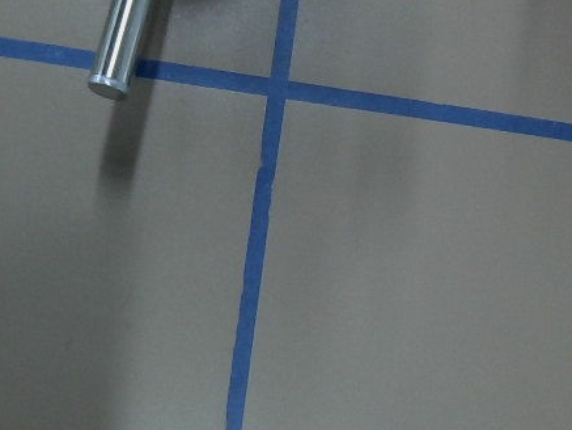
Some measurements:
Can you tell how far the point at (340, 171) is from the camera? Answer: 0.337 m
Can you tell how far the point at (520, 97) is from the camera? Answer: 0.355 m
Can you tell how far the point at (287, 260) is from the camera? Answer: 0.331 m
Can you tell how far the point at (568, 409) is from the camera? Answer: 0.349 m
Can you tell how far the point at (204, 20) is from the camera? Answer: 0.331 m
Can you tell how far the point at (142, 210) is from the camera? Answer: 0.321 m
